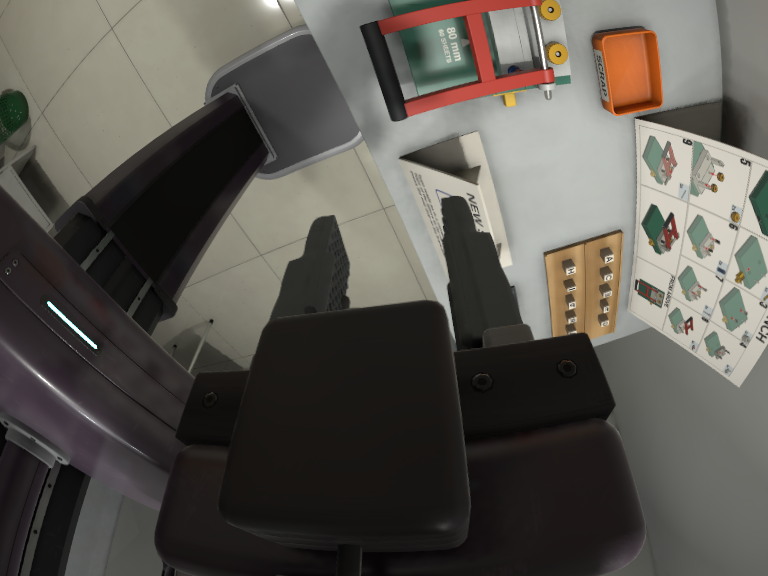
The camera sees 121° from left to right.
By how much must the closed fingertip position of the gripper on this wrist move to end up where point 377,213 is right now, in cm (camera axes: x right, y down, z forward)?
(-3.0, -27.5, 127.5)

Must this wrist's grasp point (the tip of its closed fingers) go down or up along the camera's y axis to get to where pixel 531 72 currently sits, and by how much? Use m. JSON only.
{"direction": "up", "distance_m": 0.187}

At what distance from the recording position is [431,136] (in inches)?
17.31

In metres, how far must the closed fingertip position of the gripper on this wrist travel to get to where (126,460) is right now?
0.24

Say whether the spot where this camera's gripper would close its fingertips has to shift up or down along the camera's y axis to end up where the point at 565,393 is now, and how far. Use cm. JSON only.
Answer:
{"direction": "down", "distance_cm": 4.4}

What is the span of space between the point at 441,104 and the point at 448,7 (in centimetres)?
9.4

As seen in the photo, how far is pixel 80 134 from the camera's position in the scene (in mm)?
1106

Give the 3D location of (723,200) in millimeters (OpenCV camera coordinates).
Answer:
(454, -117, 323)

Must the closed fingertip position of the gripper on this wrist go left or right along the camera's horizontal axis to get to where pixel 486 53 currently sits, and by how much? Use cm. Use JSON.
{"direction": "right", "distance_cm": 9.0}

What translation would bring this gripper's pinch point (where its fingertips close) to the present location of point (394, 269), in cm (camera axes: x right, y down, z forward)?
(4.3, -5.9, 147.1)

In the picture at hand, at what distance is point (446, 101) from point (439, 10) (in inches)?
3.45

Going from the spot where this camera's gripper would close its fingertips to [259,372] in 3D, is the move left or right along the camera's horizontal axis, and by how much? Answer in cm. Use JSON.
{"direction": "left", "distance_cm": 2.2}

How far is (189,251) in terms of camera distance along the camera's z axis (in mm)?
589

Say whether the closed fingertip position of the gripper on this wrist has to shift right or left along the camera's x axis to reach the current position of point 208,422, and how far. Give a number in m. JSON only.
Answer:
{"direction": "left", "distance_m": 0.043}

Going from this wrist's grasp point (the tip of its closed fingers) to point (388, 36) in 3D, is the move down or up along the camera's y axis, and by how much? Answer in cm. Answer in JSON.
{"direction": "up", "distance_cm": 26.9}

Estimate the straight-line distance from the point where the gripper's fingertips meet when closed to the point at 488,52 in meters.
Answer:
0.24

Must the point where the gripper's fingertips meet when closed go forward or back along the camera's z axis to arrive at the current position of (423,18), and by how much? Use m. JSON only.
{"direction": "forward", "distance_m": 0.094}

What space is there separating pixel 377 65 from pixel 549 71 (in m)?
0.17

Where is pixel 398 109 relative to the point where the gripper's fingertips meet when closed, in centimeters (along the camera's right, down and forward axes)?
(0.9, -13.7, 14.3)

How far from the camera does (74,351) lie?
0.493 feet
